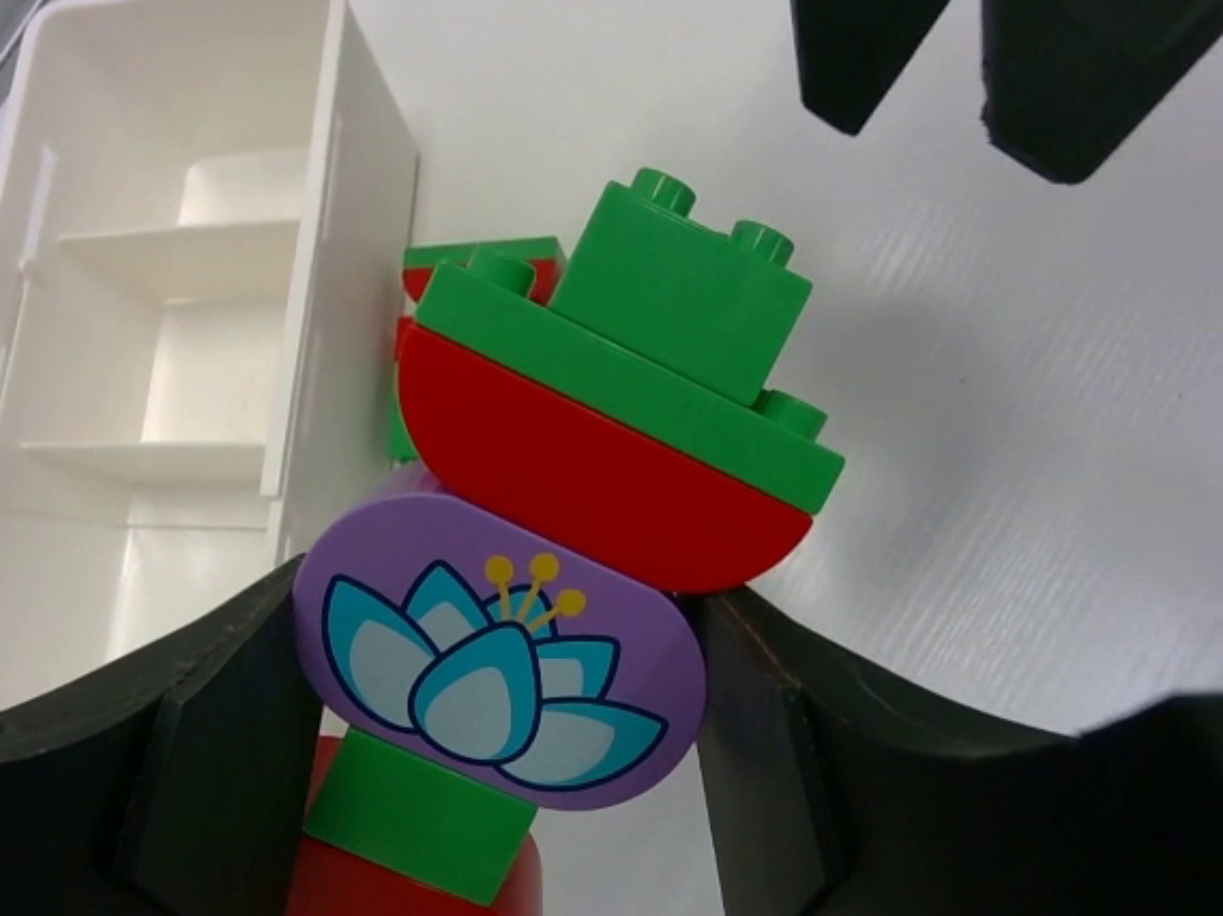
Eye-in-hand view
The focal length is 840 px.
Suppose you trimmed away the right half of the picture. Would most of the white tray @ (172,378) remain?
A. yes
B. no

A

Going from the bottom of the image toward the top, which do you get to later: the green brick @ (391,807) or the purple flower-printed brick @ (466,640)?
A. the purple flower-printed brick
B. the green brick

A

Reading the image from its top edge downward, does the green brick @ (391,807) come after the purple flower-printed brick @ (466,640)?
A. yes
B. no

A

